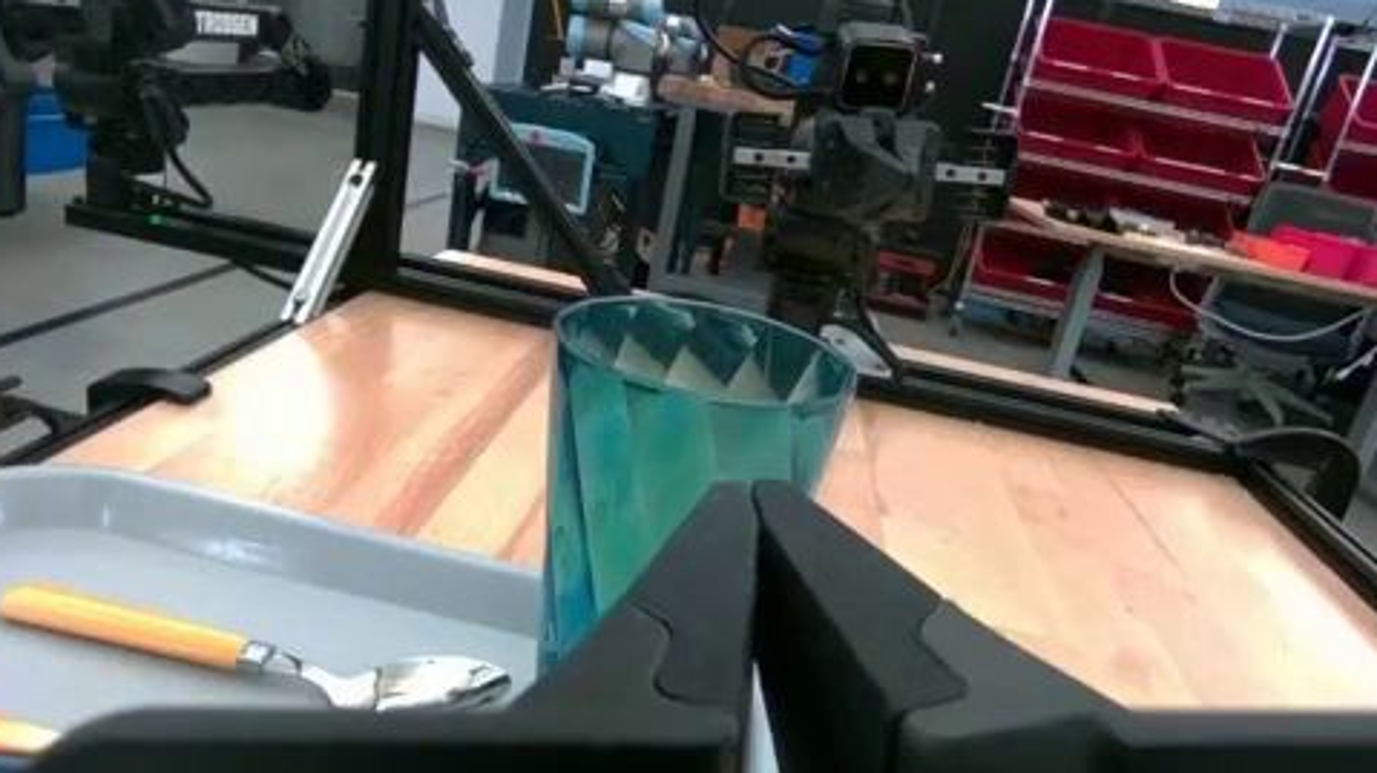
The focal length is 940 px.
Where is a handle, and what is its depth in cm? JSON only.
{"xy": [47, 607], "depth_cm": 33.2}
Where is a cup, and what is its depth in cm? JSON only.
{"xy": [654, 441], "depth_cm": 23.6}
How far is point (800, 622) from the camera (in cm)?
8.0
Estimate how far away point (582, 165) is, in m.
2.28
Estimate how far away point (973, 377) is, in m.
0.78
